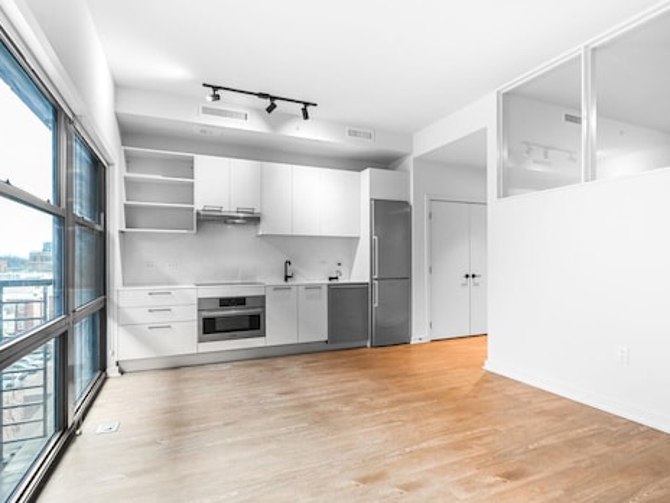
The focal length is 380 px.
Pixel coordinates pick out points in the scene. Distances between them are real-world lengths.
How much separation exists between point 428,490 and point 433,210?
4261 mm

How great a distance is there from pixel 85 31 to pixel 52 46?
0.96 m

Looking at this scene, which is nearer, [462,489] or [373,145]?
[462,489]

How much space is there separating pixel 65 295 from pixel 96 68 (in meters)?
1.78

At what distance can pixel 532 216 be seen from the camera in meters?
3.67

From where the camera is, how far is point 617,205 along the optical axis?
2955 mm

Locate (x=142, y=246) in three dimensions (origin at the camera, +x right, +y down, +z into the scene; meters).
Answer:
(-2.35, -0.05, 4.72)

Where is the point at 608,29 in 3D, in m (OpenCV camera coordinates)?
(2.18, -1.76, 3.04)

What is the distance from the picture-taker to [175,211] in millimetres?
4842

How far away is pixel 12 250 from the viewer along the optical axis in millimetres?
1858

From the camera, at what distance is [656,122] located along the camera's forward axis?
13.0ft

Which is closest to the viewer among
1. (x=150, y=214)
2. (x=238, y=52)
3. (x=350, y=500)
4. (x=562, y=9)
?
(x=350, y=500)

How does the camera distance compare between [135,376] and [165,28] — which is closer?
[165,28]

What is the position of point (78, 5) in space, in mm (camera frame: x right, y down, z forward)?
(-1634, -1569, 2504)

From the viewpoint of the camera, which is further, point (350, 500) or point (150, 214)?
point (150, 214)

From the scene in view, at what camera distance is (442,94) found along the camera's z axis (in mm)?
4216

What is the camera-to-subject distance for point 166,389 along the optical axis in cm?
354

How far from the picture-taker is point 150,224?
15.6 feet

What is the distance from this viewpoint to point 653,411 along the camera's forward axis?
2.69 m

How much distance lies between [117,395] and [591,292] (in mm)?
4173

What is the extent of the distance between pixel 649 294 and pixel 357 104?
132 inches

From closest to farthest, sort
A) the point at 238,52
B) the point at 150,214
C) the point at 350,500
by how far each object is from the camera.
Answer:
the point at 350,500, the point at 238,52, the point at 150,214

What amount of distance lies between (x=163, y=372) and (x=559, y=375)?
393 cm
